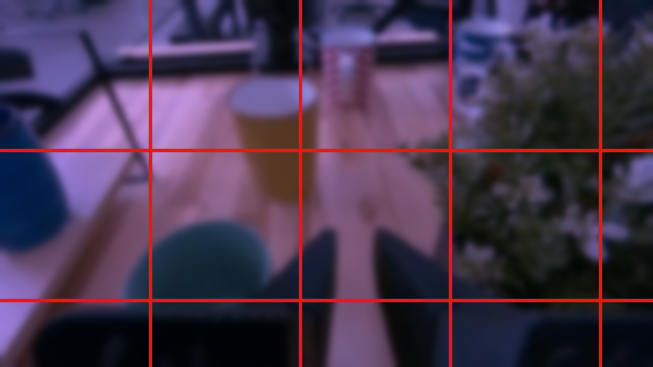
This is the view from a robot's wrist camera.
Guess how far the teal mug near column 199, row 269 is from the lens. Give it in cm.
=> 24.2 centimetres from the camera.
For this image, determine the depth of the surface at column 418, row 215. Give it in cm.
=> Looks like 36.3 centimetres.
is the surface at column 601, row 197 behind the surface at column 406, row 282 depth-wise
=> yes
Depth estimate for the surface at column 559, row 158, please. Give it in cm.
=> 13.1 centimetres, roughly.
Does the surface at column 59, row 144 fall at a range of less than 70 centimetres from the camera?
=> yes
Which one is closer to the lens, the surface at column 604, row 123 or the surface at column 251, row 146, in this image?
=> The nearer one is the surface at column 604, row 123.
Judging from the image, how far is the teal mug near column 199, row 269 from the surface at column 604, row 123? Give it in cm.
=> Estimated: 24.7 centimetres.
